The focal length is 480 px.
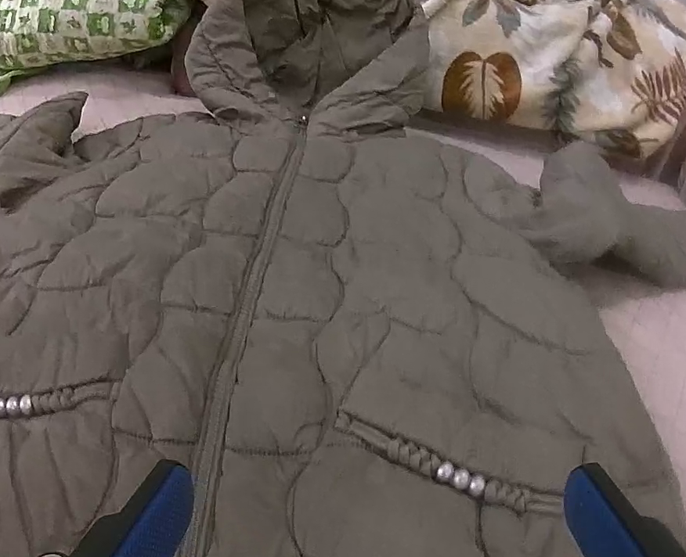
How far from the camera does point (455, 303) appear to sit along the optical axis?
327 millimetres

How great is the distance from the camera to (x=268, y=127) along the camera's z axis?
50.9 cm

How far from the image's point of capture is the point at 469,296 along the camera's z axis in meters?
0.334

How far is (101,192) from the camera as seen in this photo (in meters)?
0.384

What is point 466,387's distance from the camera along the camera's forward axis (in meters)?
0.267

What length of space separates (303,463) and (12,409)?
0.546 ft

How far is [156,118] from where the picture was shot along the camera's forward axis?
51.9 centimetres

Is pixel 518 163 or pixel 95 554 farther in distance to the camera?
pixel 518 163

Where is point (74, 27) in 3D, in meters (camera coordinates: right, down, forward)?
(-0.387, -0.366, 0.542)

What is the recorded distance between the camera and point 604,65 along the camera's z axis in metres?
0.643

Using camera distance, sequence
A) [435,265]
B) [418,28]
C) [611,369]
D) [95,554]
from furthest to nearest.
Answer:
[418,28]
[435,265]
[611,369]
[95,554]

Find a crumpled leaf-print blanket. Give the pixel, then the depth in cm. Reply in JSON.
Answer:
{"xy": [505, 9], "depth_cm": 62.4}

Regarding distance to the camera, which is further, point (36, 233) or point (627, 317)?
point (627, 317)

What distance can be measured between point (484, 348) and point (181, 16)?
2.038 feet

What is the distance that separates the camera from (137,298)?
0.293 meters

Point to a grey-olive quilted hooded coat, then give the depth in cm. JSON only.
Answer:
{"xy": [309, 338], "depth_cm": 28.7}

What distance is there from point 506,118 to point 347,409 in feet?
1.778

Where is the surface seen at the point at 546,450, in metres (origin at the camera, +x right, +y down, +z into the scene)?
(0.112, 0.093, 0.236)

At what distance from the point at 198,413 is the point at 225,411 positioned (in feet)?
0.048
